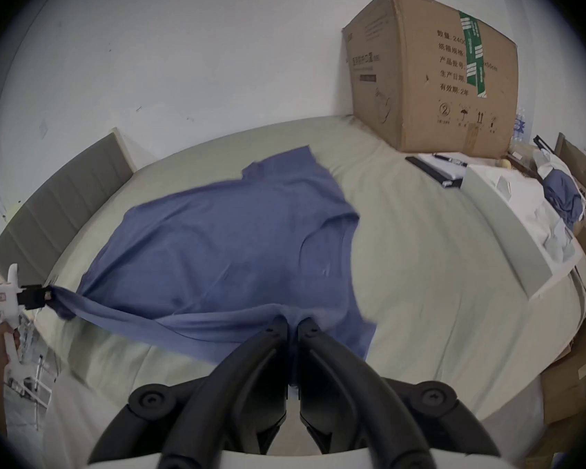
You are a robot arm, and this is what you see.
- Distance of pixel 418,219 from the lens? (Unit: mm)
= 287
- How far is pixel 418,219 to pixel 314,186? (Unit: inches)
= 8.0
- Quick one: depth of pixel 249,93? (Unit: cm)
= 85.9
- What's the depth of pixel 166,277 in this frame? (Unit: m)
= 0.279
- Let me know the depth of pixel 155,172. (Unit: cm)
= 81.9
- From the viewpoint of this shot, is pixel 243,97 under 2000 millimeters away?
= Yes
